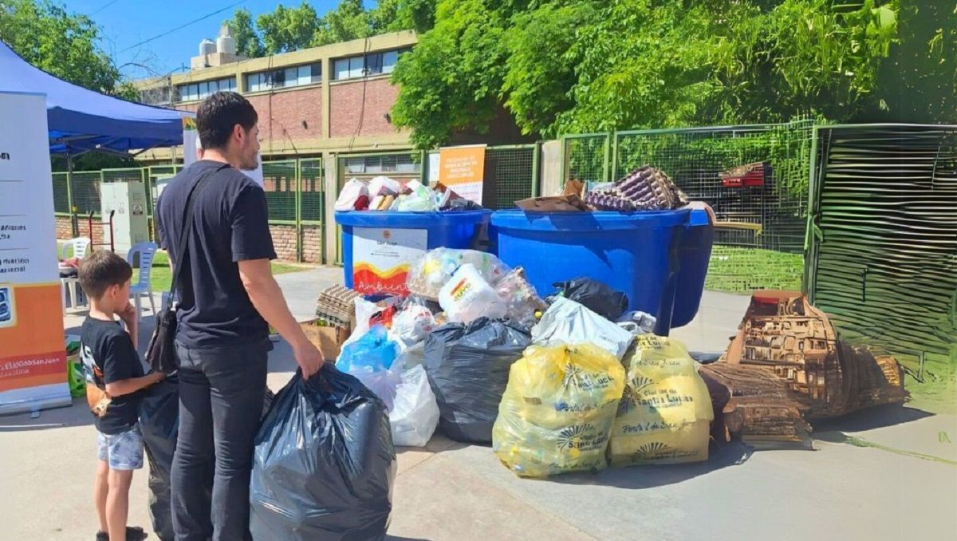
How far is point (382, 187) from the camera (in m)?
5.37
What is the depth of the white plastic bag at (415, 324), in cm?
436.7
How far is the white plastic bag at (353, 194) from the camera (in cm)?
536.3
